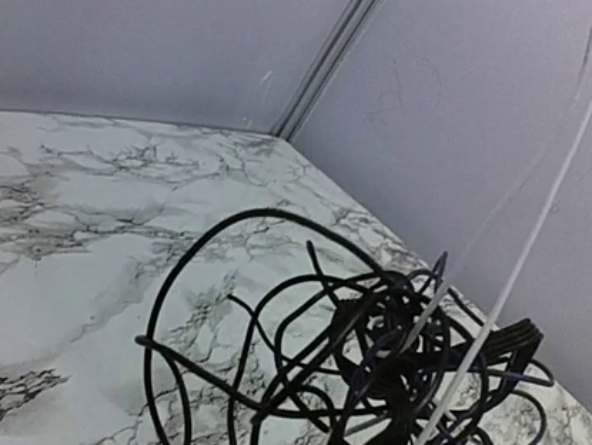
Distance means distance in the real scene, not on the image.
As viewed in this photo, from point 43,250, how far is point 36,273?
2.5 cm

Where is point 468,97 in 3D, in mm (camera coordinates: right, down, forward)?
(264, -194, 694)

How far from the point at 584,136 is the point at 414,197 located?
0.29 m

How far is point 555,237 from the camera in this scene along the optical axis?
0.63 meters

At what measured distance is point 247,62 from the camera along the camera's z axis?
693mm

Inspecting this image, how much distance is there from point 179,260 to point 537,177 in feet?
1.73

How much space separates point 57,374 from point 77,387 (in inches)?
0.52

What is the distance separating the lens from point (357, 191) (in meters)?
0.81

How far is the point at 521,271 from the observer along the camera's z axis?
662mm

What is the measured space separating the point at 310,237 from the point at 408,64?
1.280 ft

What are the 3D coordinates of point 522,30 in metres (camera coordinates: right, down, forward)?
(0.338, -0.293, 0.633)

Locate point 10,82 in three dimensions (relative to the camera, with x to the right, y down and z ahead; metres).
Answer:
(-0.309, -0.154, 0.446)

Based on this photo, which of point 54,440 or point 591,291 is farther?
point 591,291

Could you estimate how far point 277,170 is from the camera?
64.0 centimetres

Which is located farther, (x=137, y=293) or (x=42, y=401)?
(x=137, y=293)

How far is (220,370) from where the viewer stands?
31.0 cm

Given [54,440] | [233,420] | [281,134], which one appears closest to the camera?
[54,440]

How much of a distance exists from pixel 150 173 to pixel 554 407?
0.54 meters

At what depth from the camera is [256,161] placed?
631 mm

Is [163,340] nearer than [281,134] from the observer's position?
Yes

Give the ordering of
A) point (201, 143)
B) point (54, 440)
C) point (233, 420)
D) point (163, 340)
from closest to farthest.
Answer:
point (54, 440), point (233, 420), point (163, 340), point (201, 143)

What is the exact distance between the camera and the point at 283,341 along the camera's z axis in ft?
1.18

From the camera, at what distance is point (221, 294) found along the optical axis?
1.214 feet
